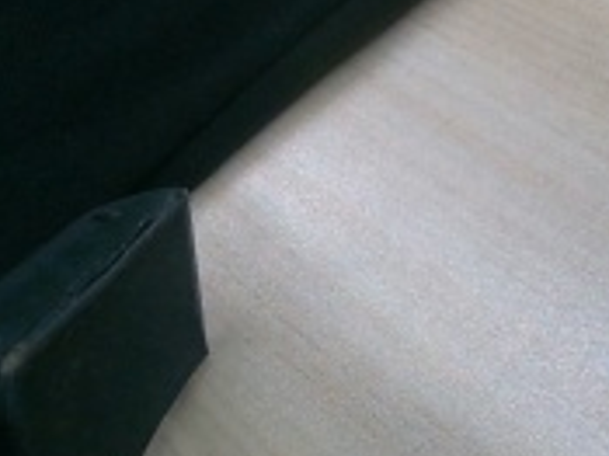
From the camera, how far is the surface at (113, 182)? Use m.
Looks like 0.104 m.
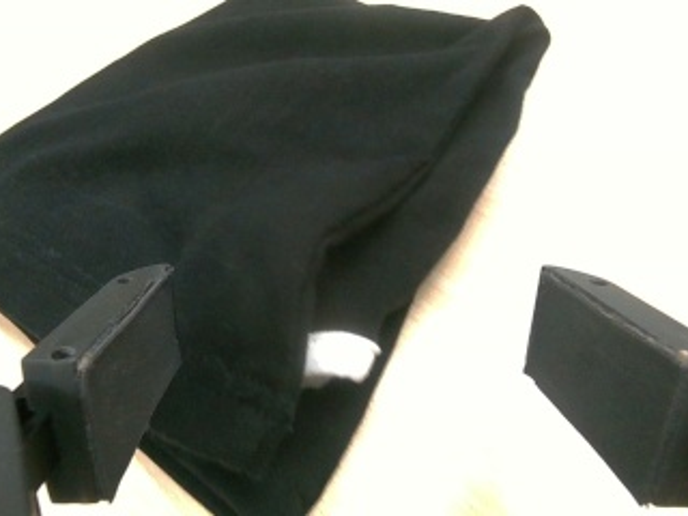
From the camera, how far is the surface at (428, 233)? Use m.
Looks like 0.150 m.
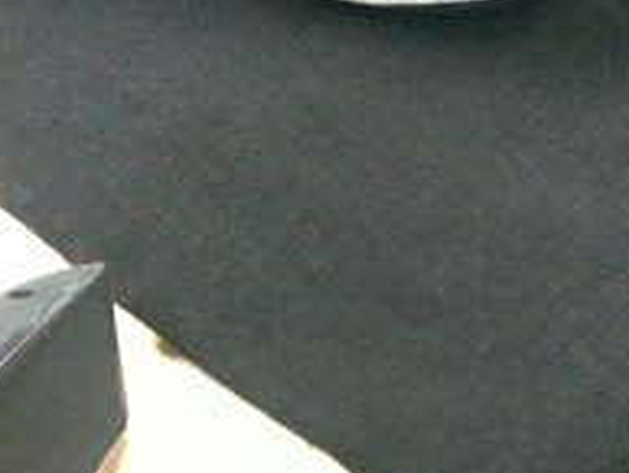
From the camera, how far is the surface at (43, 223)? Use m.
Looks like 0.118 m.
